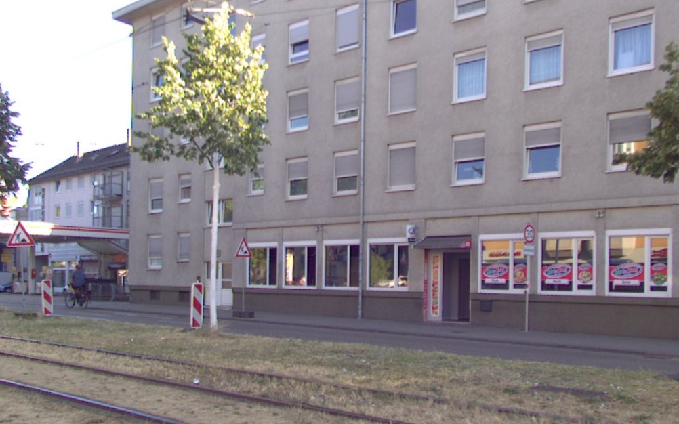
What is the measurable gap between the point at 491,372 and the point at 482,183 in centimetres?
1358

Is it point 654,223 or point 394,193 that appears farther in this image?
point 394,193

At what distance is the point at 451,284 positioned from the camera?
24.7 meters

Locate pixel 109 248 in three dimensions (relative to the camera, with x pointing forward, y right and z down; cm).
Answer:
(6136, -2116, 333)

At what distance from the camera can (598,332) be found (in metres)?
19.0

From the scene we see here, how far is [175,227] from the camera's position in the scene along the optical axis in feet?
105

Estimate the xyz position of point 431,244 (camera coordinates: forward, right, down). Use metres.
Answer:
(22.48, 3.02, 1.06)

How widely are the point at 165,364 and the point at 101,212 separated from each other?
57086 mm

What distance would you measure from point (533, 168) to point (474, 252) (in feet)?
12.2

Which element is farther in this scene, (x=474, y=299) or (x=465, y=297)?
(x=465, y=297)

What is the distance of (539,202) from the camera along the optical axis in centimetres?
2092

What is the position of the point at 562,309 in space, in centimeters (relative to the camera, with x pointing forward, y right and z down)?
(2028, 665, 285)

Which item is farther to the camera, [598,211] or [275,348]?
[598,211]

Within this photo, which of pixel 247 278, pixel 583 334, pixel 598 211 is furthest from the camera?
pixel 247 278

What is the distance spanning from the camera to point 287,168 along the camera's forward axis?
1092 inches

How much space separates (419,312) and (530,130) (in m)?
6.85

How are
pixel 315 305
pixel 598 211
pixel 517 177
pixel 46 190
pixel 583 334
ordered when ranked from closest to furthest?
pixel 583 334
pixel 598 211
pixel 517 177
pixel 315 305
pixel 46 190

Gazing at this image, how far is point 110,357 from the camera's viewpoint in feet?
35.9

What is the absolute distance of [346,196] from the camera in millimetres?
25555

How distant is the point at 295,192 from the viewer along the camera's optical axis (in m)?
27.4

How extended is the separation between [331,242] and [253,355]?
1481 cm

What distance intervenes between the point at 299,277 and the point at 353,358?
2110cm

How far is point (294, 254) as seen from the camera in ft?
104
